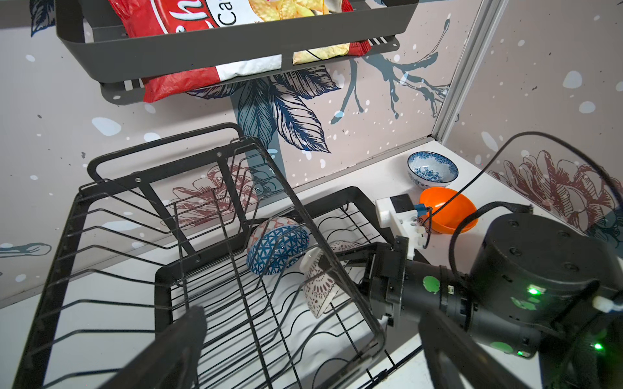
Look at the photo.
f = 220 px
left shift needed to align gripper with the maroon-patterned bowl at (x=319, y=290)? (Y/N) N
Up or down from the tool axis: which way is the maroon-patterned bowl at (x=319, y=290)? Down
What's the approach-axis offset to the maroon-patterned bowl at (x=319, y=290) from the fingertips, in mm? Roughly 133 mm
